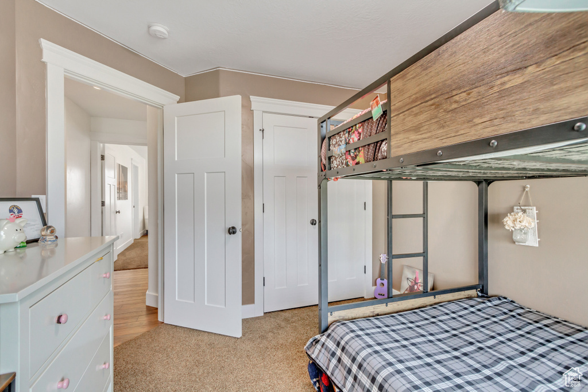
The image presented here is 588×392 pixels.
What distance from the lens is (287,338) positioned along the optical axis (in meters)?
2.15

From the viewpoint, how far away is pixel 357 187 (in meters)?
3.01

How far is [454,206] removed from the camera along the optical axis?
7.39 feet

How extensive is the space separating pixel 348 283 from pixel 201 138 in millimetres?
2224

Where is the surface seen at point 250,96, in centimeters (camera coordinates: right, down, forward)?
(-43, -100, 257)

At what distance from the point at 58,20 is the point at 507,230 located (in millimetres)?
3405

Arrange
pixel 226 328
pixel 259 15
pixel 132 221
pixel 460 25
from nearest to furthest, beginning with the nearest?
pixel 460 25
pixel 259 15
pixel 226 328
pixel 132 221

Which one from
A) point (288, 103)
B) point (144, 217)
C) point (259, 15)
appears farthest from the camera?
point (144, 217)

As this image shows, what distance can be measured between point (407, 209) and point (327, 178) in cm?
151

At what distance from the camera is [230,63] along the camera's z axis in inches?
94.5

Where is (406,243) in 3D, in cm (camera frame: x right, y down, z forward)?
(122, 52, 278)

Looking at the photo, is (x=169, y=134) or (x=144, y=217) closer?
(x=169, y=134)

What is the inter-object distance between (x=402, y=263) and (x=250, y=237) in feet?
5.52

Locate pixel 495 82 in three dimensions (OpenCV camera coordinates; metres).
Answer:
(0.51, -0.28, 0.65)

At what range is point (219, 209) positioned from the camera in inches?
88.0

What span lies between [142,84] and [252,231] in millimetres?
1633

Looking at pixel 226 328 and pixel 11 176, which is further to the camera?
pixel 226 328

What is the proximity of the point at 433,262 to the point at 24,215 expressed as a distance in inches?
116

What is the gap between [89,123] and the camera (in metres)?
3.84

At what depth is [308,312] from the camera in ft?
8.64

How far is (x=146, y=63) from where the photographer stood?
227 cm

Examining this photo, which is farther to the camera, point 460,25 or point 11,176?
point 11,176

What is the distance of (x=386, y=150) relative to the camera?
1082 millimetres
